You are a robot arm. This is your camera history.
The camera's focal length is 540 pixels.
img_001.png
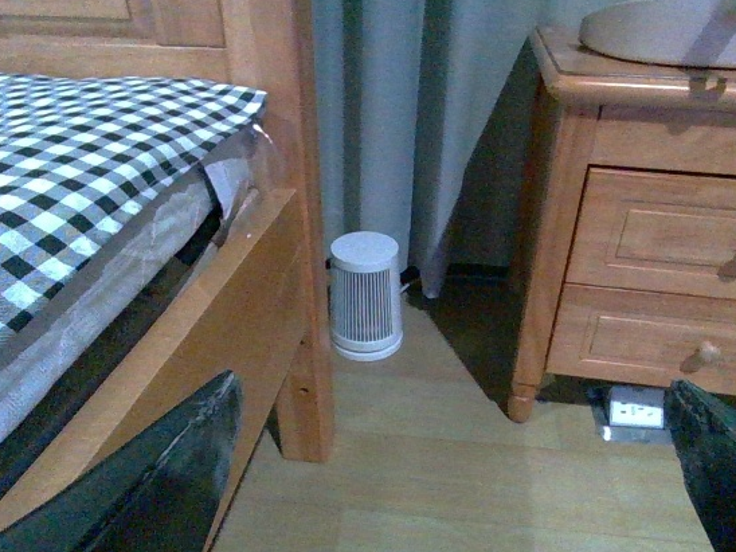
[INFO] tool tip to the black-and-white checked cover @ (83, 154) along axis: 0.202 meters
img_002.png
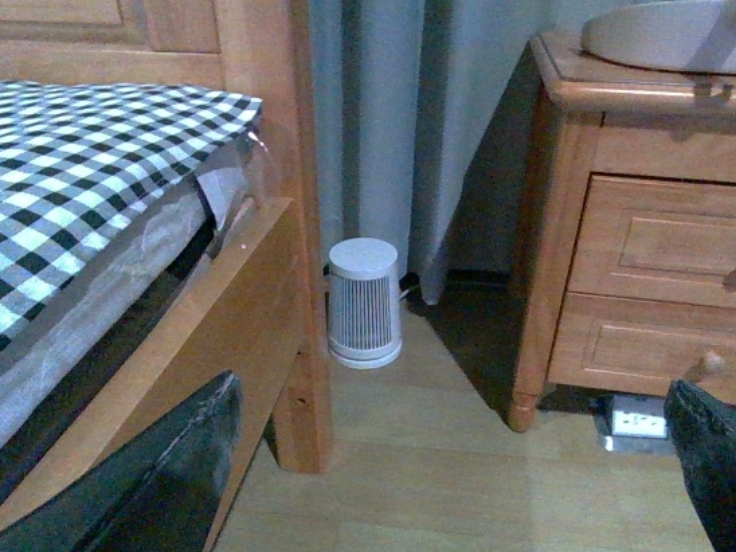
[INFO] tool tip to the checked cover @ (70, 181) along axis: 0.177 meters
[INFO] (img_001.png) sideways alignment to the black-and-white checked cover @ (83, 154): 0.180 meters to the left
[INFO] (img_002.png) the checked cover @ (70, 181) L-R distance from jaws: 0.175 meters to the left
